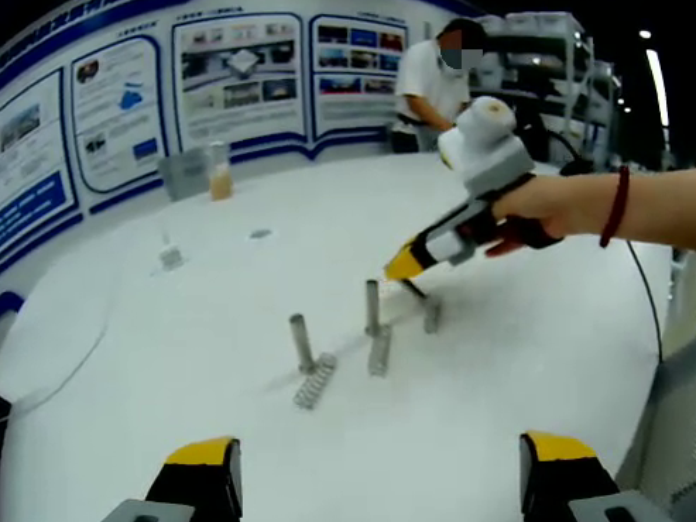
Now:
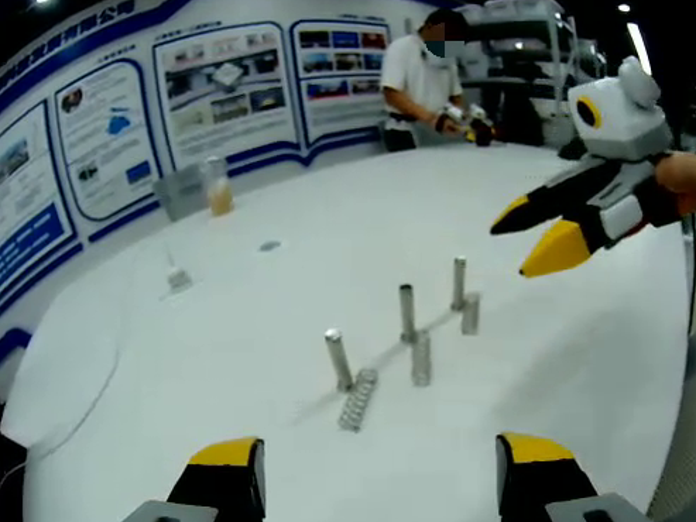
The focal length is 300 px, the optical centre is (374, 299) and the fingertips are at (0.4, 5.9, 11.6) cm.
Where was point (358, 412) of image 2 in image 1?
[314, 393]
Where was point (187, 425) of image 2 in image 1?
[161, 395]
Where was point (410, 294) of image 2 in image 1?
[375, 289]
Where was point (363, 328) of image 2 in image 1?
[330, 314]
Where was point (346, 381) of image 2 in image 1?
[307, 364]
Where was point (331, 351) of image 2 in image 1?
[294, 334]
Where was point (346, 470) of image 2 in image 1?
[296, 445]
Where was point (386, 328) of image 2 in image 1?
[353, 318]
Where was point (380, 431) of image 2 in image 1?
[335, 413]
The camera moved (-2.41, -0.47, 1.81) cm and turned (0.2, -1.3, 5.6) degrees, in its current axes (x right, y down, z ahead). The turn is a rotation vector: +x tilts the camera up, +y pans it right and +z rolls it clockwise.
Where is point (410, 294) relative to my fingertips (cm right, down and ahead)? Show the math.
Same point in image 1: (375, 289)
Lens distortion: small
Corrected for the turn = (375, 289) rotated by (-0.2, 1.3, -5.6) degrees = (381, 290)
Disparity in x = 381 - 410 = -29 px
Pixels from centre = 381 - 374 = 7 px
Depth = (focal length * move right - pixels from centre * move ahead) / disparity = (300 * (-2.41) - 7 * 1.81) / (-29) = (-723 - 12.67) / (-29) = -735.67 / (-29) = 25.4 cm
Right of the camera = (x - centre x) * depth / focal length = (410 - 374) * 25.4 / 300 = 3.0 cm
Down from the camera = (y - centre y) * depth / focal length = (294 - 299) * 25.4 / 300 = -0.4 cm
From the fingertips = (right, down, depth) - fingertips = (3.0, -0.4, 25.4) - (0.4, 5.9, 11.6) = (2.6, -6.3, 13.8) cm
Would the fingertips close on that exact spot? no
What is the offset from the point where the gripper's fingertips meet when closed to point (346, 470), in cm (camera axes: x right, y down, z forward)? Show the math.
Same point in image 1: (296, 445)
Lens distortion: too large to triangulate
Depth ≈ 17.9 cm
Right of the camera ≈ -1.9 cm
Down from the camera ≈ 11.6 cm
From the fingertips = (right, down, depth) - fingertips = (-1.9, 11.6, 17.9) - (0.4, 5.9, 11.6) = (-2.3, 5.7, 6.3) cm
Would the fingertips close on that exact spot? no
